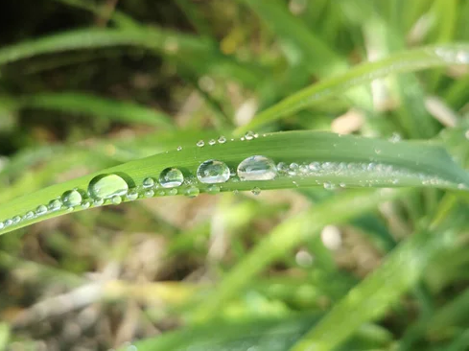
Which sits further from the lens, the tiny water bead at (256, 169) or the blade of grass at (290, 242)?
It's the blade of grass.

